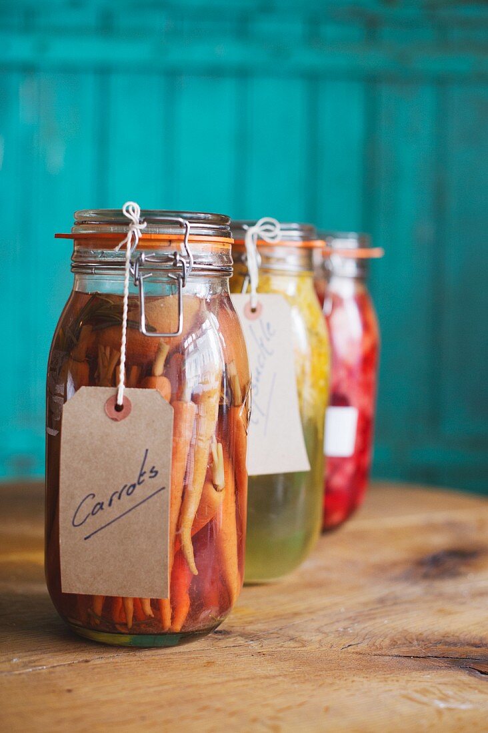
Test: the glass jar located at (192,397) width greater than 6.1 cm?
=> Yes
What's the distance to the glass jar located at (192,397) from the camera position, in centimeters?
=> 66.4 cm
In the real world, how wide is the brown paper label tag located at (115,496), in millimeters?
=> 55 mm
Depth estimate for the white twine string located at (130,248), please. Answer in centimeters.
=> 65.9 cm
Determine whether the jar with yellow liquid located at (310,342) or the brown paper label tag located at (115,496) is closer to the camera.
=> The brown paper label tag
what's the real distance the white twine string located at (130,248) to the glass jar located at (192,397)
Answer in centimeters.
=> 8.2 cm
